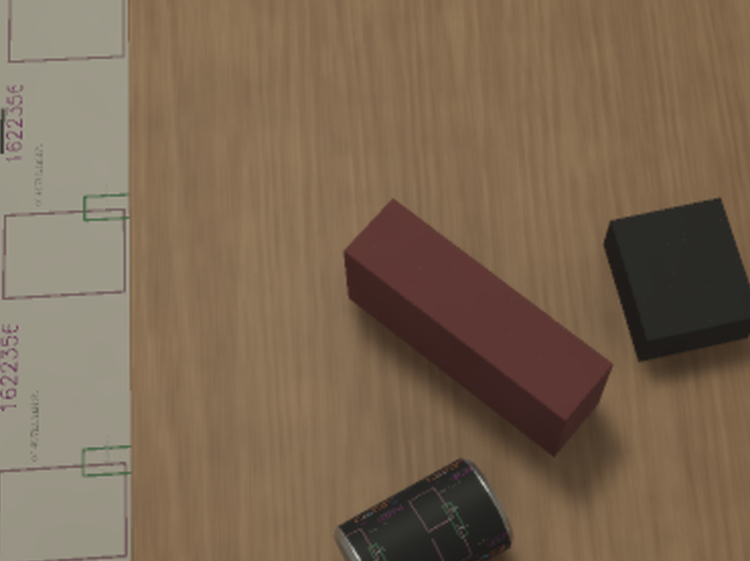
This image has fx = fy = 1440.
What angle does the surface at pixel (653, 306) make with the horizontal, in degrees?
0
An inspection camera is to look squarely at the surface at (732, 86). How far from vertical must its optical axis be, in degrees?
0
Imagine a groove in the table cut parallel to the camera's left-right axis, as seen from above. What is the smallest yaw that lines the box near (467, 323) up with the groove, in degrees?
40
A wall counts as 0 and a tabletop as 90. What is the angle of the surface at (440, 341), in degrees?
0
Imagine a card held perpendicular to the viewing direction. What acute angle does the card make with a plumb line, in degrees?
66
